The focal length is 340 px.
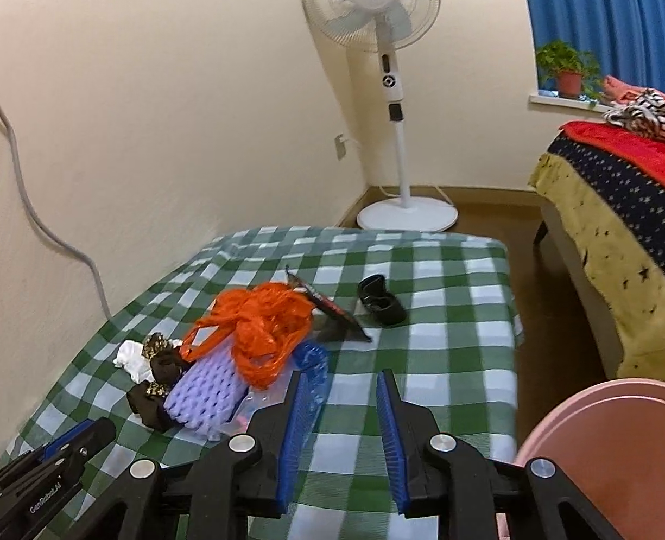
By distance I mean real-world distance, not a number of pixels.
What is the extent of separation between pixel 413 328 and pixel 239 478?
0.813 ft

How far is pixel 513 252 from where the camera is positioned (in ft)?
3.404

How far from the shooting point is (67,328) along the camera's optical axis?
1.067 ft

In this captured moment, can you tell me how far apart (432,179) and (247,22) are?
1037 mm

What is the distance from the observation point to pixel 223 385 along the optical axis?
0.798 ft

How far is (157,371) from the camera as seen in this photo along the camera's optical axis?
245 millimetres

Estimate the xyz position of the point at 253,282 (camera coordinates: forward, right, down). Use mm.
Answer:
(434, -105, 16)

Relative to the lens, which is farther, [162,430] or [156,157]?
[156,157]

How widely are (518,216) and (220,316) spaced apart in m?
1.333

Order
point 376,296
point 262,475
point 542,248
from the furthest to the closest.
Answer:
point 542,248 > point 376,296 > point 262,475

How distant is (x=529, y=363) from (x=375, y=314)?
1.842 ft

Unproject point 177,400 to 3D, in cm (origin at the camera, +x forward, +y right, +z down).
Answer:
(22.7, -12.3, 10.0)

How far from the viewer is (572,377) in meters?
0.581

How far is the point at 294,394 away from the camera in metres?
0.103

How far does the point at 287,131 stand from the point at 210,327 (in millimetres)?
705

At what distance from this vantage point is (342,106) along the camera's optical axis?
1213 mm

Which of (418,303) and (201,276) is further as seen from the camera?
(201,276)

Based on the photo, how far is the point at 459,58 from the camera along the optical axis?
107.9 cm

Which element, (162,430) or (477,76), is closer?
(162,430)

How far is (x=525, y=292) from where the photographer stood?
33.85 inches

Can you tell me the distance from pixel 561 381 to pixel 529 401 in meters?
0.103

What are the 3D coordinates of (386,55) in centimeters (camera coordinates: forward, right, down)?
(99.7, 18.2, -76.7)

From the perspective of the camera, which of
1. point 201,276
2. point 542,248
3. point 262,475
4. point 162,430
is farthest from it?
point 542,248
